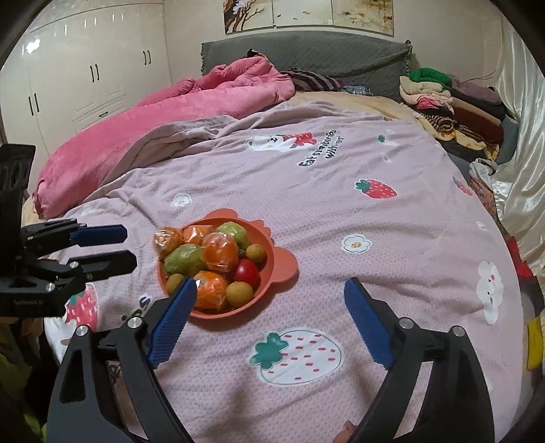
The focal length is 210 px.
How far from the red tomato at (246, 271) is the orange bowl at (273, 272)?
[A] 2.7 cm
[B] 5.7 cm
Answer:
[A]
What's the depth of the orange bowl at (273, 272) in this frame?
[A] 12.9 cm
[B] 20.1 cm
[C] 5.3 cm
[D] 8.2 cm
Answer:
[B]
Which of these is closer to the viewer: the point at (380, 101) or the red tomato at (246, 271)?
[A] the point at (380, 101)
[B] the red tomato at (246, 271)
Answer:
[B]
I want to know how far the point at (328, 338) is from the camera.
[A] 24.8 cm
[B] 16.2 cm
Answer:
[B]
Is the distance from the camera to the point at (180, 145) smaller than the distance from the camera to the point at (187, 185)?
[A] No
[B] Yes
Answer:
[A]
